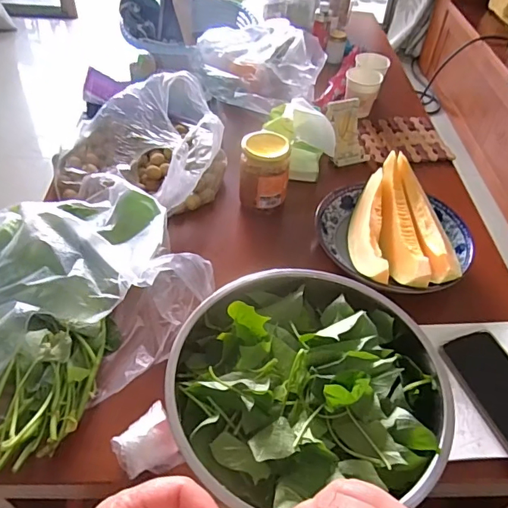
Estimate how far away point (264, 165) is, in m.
0.685
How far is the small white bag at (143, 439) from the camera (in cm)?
46.9
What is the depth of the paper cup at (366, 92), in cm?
96.7
